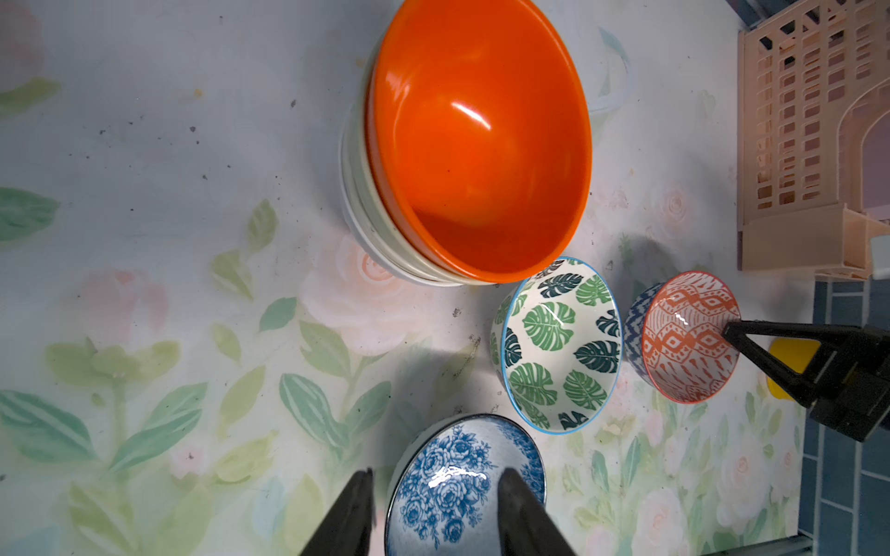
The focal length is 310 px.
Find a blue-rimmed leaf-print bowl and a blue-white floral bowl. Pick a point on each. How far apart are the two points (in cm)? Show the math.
Blue-rimmed leaf-print bowl: pixel (557, 340), depth ~ 28.3 cm
Blue-white floral bowl: pixel (455, 460), depth ~ 24.0 cm
Offset across the image ~ 12.5 cm
Depth offset = 28.3 - 24.0 = 4.3 cm
Total distance = sqrt(offset across the image**2 + depth offset**2) = sqrt(12.5**2 + 4.3**2) = 13.2 cm
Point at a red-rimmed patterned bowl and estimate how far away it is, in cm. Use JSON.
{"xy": [687, 362], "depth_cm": 33.4}
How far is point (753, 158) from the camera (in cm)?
43.1
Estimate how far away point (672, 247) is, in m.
0.380
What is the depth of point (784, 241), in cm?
40.2
